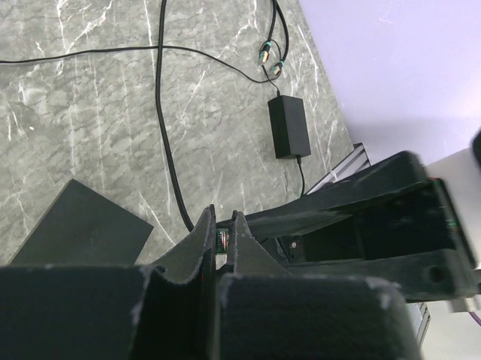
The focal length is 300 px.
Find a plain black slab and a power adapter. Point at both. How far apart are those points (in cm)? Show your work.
Plain black slab: at (84, 229), depth ≈ 28.9 cm
Power adapter: at (286, 109), depth ≈ 50.0 cm
Offset across the image ≈ 28.9 cm
Depth offset = 50.0 − 28.9 = 21.1 cm
Total distance = √(offset across the image² + depth offset²) = √(28.9² + 21.1²) = 35.8 cm
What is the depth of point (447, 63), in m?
0.539
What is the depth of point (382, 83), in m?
0.627
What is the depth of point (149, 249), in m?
0.353
